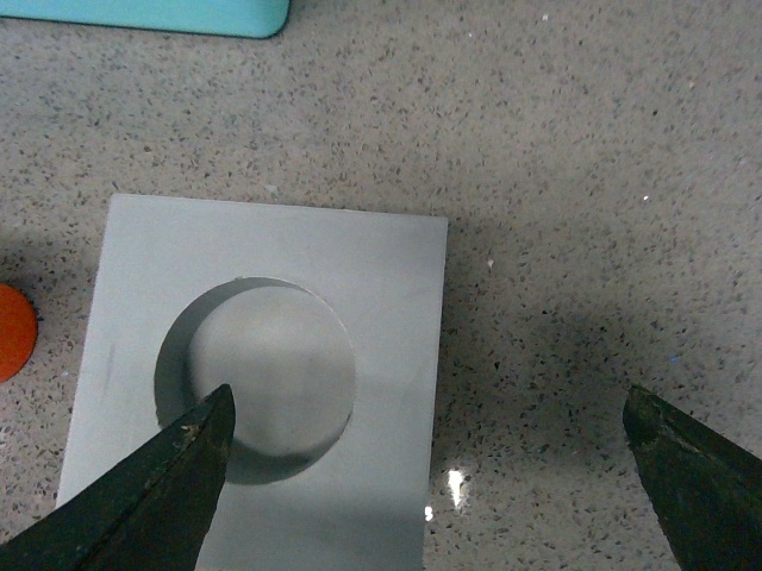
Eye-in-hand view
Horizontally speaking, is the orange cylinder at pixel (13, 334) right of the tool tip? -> Nope
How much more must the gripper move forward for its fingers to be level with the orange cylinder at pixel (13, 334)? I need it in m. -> 0.078 m ahead.
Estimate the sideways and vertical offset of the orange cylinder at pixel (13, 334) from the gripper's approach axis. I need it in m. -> Move 0.156 m left and 0.040 m down.
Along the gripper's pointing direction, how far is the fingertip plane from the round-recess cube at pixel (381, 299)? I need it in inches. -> Approx. 1.0 in.
